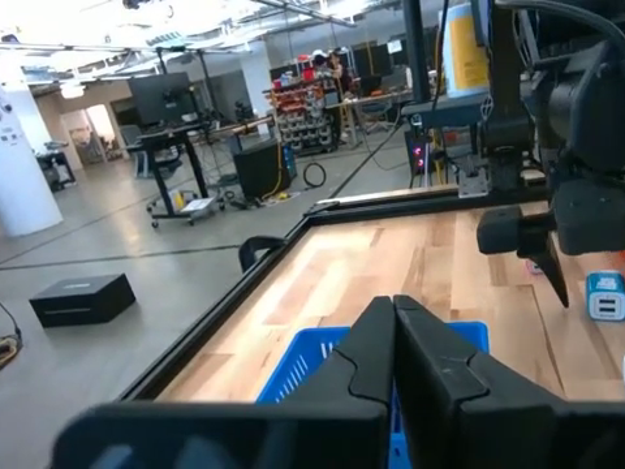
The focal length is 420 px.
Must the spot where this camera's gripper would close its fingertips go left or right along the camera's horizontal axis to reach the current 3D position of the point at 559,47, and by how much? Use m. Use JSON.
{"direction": "right", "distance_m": 0.157}

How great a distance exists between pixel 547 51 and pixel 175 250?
360.2 centimetres

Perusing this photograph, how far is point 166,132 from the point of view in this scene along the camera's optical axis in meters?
3.719

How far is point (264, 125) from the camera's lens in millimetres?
5145

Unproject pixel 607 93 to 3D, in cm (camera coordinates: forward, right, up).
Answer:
(23.4, 17.6, 8.4)

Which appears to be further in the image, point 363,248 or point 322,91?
point 322,91

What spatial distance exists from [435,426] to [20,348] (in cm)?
313.1

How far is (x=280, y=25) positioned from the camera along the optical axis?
487.9cm

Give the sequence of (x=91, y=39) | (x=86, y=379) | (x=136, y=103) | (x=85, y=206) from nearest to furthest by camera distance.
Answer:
(x=86, y=379), (x=136, y=103), (x=91, y=39), (x=85, y=206)

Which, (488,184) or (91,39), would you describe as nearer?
(488,184)

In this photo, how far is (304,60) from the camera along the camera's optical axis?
4866 mm

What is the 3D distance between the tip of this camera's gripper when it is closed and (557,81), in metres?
0.273

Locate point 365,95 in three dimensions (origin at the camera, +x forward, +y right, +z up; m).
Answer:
(5.040, 0.643, 1.667)

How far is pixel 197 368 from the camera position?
45.3cm

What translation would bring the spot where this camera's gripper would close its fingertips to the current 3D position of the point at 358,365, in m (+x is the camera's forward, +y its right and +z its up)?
(-0.040, -0.013, -0.001)

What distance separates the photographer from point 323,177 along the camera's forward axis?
460.2 centimetres

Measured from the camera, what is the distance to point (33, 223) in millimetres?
4929

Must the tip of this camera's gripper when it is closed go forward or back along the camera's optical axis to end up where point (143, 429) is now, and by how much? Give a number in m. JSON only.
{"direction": "back", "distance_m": 0.072}

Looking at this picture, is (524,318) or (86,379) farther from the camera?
(86,379)

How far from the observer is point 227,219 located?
4.184 meters

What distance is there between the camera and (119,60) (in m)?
5.124

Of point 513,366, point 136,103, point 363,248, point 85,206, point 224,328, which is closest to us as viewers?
point 513,366

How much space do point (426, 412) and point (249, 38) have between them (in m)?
5.430

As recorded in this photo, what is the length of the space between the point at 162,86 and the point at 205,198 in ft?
4.098

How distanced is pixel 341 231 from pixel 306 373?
1.383 ft

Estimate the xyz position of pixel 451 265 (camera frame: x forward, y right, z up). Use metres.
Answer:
(0.528, 0.179, -0.039)

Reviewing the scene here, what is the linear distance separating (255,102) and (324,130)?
88.5 centimetres
